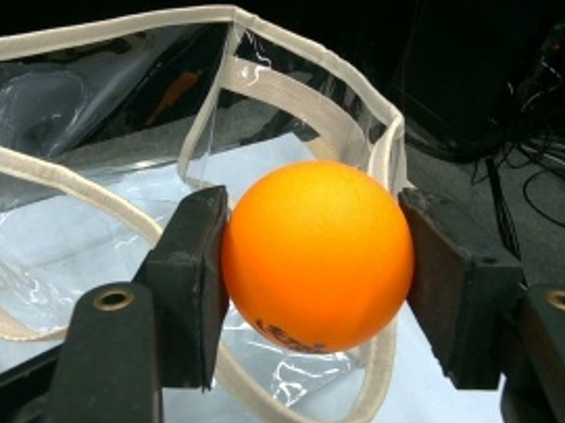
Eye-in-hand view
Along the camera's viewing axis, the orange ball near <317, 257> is 8.1 cm out.
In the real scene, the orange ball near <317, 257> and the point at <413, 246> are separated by 2.2 cm, point to point.
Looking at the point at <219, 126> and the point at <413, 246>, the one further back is the point at <219, 126>.
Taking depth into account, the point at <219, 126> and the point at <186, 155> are 3.9 cm apart.
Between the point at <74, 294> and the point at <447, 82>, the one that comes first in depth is the point at <74, 294>.
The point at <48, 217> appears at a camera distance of 39.7 cm.
